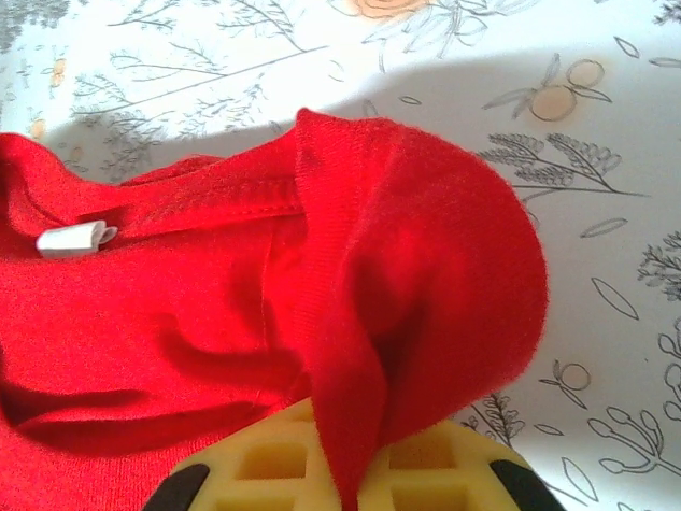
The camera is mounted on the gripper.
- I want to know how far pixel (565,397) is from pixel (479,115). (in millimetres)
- ~84 mm
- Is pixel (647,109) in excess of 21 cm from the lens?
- No.
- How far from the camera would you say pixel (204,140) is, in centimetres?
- I'd estimate 17.7 cm.
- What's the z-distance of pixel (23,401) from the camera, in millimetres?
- The depth is 151 mm.
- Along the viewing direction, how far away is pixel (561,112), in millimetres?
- That's 118 mm.
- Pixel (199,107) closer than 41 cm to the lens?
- Yes.
